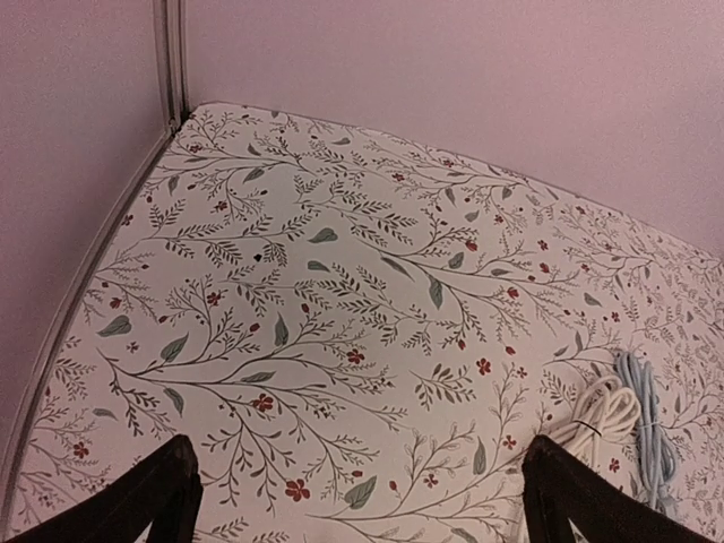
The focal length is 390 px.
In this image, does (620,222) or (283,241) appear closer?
(283,241)

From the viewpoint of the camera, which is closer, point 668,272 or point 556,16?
point 556,16

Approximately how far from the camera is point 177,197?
1.284 feet

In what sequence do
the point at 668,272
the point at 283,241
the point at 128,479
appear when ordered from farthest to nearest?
the point at 668,272, the point at 283,241, the point at 128,479

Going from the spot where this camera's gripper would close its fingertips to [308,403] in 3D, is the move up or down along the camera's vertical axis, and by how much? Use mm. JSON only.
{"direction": "down", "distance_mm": 61}

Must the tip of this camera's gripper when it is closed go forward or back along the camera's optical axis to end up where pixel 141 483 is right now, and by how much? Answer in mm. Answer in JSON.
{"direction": "back", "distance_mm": 27}

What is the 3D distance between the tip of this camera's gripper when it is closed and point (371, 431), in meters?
0.224

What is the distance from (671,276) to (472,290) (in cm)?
44.1

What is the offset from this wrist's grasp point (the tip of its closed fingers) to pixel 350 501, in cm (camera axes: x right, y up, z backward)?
(-0.7, -13.2, -17.0)

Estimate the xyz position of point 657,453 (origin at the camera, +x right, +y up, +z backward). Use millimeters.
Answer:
(352, -221, -321)

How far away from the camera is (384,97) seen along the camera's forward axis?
48.5cm

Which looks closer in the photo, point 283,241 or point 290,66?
point 283,241

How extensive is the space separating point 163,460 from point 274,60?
495 millimetres

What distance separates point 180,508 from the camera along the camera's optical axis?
0.080 m

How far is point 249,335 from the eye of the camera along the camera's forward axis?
0.324 m

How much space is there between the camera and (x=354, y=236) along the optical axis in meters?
0.412

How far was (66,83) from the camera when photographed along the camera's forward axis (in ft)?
0.827

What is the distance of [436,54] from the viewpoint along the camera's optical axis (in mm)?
423

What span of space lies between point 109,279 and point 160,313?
0.226 feet

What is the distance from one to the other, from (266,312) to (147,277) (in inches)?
4.83

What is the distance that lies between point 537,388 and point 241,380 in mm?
288

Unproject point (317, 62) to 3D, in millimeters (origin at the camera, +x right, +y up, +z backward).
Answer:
(-54, 262, -449)

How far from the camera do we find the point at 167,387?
28.1 centimetres

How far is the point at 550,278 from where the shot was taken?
0.444m

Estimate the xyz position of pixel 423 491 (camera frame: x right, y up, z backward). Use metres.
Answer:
(0.053, -0.186, -0.278)

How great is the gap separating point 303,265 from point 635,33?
19.56 inches

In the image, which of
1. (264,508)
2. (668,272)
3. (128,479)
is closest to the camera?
(128,479)
